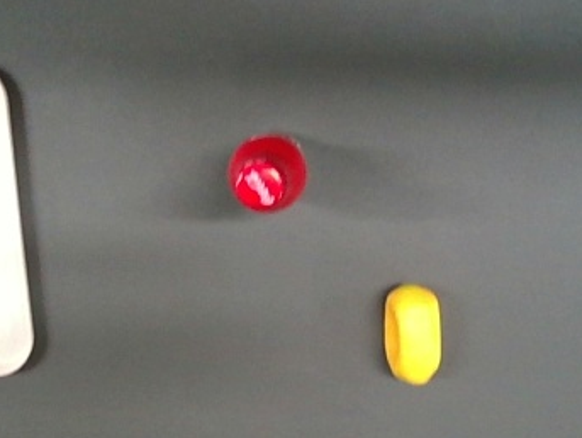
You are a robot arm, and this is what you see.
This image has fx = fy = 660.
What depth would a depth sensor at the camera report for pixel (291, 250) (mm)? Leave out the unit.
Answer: 545
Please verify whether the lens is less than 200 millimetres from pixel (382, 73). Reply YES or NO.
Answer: NO
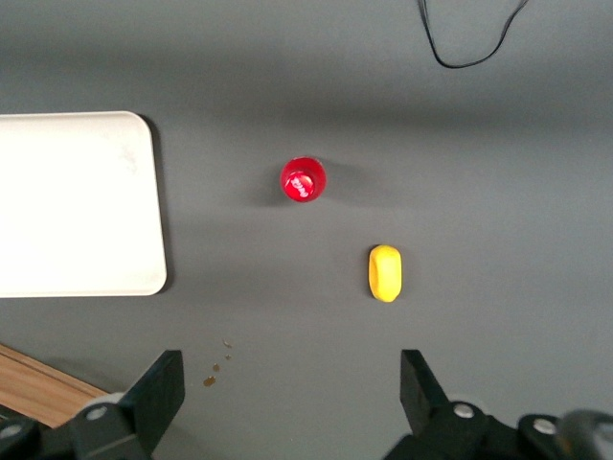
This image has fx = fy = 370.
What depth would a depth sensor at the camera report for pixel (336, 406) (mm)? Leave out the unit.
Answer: 596
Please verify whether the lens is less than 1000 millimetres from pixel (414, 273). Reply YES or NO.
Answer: YES
